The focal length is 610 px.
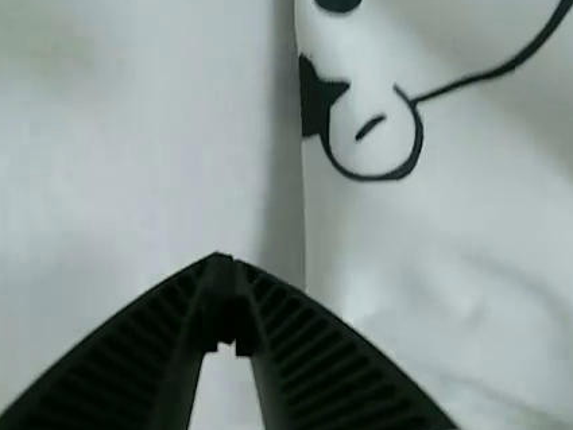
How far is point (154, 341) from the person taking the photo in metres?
0.104

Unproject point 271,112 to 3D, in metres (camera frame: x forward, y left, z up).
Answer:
(0.175, 0.004, 0.030)

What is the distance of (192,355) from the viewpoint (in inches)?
4.33

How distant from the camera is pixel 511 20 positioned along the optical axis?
16.9 cm

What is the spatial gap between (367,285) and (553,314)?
62mm

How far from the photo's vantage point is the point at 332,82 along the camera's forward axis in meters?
0.169

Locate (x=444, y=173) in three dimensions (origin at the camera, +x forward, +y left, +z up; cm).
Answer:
(18.2, -4.7, 1.2)

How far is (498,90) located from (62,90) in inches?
4.90

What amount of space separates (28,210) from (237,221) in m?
0.063

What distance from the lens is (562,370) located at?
20.8 centimetres

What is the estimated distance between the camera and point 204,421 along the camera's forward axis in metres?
0.214

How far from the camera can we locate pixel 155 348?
0.102 meters

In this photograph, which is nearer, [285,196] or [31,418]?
[31,418]

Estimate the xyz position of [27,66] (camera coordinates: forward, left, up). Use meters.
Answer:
(0.167, 0.072, 0.041)

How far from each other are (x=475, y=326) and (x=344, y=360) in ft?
0.372

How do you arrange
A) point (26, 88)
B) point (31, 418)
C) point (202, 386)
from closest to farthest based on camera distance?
point (31, 418) → point (26, 88) → point (202, 386)

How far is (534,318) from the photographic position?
20.1cm

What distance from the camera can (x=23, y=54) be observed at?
16.6cm

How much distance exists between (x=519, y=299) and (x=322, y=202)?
0.237 feet

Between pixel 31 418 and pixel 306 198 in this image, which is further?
pixel 306 198

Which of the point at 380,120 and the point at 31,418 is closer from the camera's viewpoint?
the point at 31,418

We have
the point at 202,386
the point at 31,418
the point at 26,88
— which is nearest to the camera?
the point at 31,418

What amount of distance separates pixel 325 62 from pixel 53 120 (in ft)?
0.261
